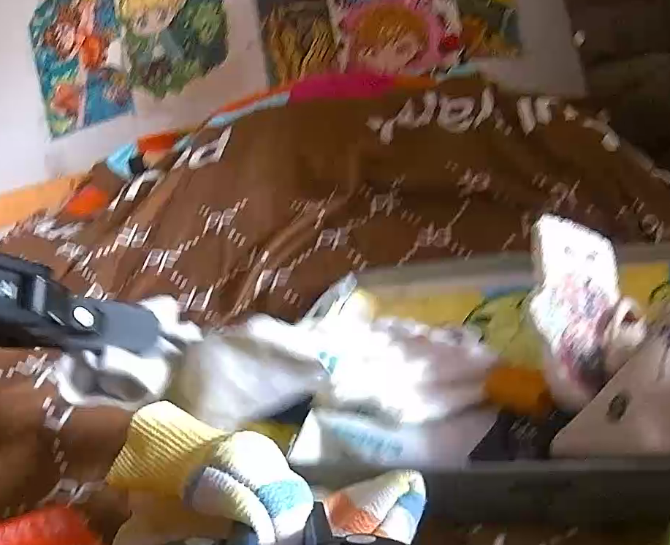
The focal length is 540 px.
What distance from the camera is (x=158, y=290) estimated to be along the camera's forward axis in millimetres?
497

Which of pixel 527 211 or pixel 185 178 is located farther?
pixel 185 178

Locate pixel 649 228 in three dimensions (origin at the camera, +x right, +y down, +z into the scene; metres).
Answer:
(0.281, -0.053, 0.428)

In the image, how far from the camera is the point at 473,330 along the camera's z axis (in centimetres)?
38.7

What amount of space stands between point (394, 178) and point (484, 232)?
12.0 centimetres

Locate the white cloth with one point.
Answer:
(271, 369)

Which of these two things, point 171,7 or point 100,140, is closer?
point 171,7

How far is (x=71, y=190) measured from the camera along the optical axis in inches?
38.04

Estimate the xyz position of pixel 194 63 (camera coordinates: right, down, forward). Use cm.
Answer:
(-29.1, -47.2, 110.6)

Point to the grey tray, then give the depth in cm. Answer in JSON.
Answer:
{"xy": [600, 486], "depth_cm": 17.4}

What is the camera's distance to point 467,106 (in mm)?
618

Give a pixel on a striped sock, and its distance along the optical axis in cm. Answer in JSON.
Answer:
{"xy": [249, 471], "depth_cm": 12.7}

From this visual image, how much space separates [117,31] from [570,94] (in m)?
0.987

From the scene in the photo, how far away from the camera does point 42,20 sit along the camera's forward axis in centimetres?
111.8

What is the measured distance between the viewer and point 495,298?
16.42 inches

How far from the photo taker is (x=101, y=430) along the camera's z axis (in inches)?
12.38

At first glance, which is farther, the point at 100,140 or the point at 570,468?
the point at 100,140

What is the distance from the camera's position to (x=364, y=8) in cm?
102.6

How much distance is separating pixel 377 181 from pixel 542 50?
2.247 feet

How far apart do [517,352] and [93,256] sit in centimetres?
43.0
